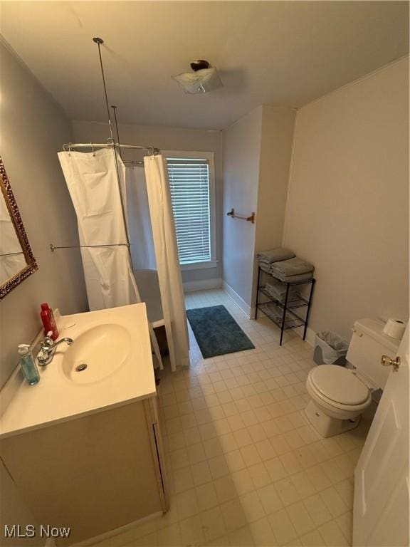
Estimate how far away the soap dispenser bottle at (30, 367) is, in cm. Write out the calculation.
Edges: (21, 343), (34, 385)
Actual span: about 18.1 cm
Span in pixels = sqrt((34 - 21)^2 + (385 - 343)^2) = 44 px
Focal length: about 220 px
Depth = focal length * actual span / span in pixels = 220 * 18.1 / 44 = 90.5 cm
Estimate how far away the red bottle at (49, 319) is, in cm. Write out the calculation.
Edges: (43, 302), (53, 340)
Actual span: about 21.2 cm
Span in pixels = sqrt((53 - 43)^2 + (340 - 302)^2) = 39 px
Depth = focal length * actual span / span in pixels = 220 * 21.2 / 39 = 119.6 cm
